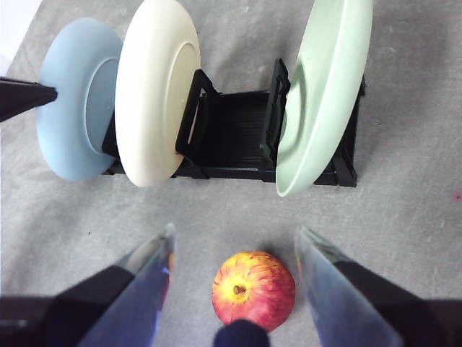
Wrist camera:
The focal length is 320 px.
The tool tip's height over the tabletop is 8.2 in.
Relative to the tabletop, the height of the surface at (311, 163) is 5.1 in.
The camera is 12.9 in above the tabletop.
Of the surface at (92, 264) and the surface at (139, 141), the surface at (139, 141) is higher.
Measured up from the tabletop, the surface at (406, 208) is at 0.0 in.
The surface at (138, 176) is 4.5 in above the tabletop.
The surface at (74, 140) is 4.8 in above the tabletop.
